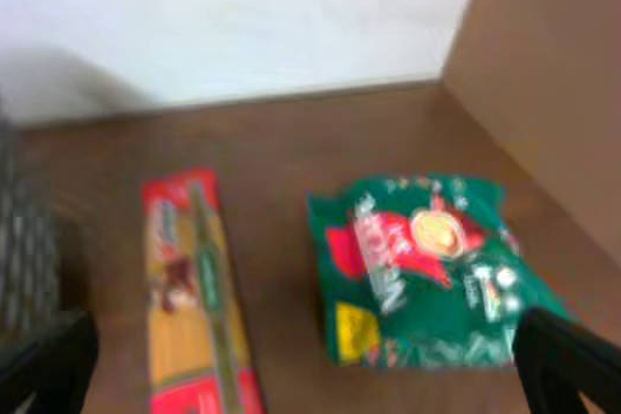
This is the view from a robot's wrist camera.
* **distance, fingertips to the green Nescafe bag at pixel x=418, y=267 (inches):** 11.0
* **remaining stroke from fingertips to the pasta pack at pixel x=190, y=298 (inches):** 8.6
* **the pasta pack at pixel x=190, y=298 sideways correction (inches; count right as positive):** -4.5
